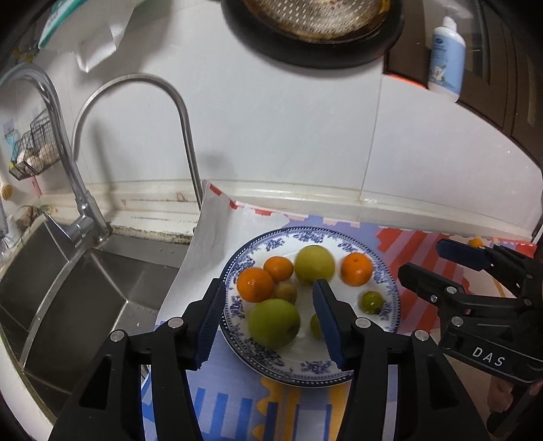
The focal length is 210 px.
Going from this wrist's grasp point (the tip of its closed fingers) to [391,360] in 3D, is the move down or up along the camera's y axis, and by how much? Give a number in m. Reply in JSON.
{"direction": "down", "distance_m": 0.019}

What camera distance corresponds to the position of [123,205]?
379 mm

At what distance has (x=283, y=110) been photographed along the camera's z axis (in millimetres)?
246

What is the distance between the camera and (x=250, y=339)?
0.610 ft

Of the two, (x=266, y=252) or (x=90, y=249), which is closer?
(x=266, y=252)

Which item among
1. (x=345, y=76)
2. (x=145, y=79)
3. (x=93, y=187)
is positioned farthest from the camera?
(x=93, y=187)

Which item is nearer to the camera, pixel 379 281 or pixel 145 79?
pixel 145 79

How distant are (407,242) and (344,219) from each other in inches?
4.72

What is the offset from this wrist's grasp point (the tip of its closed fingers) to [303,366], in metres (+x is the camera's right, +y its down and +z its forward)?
(0.033, 0.093, 0.035)

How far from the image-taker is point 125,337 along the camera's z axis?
62 mm

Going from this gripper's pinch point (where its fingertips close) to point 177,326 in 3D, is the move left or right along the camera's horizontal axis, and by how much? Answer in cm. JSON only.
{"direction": "left", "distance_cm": 3.7}

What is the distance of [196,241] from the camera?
0.755 ft

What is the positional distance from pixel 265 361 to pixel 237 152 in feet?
0.903

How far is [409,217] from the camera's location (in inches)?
11.90

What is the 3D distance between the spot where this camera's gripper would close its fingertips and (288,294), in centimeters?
9.2

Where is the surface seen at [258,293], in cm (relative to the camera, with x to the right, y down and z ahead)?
(-1.1, 6.5, 21.0)

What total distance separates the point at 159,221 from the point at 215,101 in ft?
0.768

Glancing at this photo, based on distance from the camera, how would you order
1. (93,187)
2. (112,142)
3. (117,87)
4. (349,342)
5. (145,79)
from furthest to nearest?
(93,187)
(112,142)
(117,87)
(145,79)
(349,342)

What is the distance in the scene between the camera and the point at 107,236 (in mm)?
336

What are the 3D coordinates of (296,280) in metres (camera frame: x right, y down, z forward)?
(0.034, 0.061, 0.248)

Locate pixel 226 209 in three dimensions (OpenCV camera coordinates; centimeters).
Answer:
(-6.0, -3.0, 28.9)

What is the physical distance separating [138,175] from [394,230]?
48.3 cm

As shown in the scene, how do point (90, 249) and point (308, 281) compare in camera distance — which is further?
point (90, 249)

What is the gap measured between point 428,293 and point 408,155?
0.802 ft

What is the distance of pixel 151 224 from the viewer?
1.140ft

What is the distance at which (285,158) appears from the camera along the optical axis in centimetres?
29.3

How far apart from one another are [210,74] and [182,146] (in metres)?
0.125
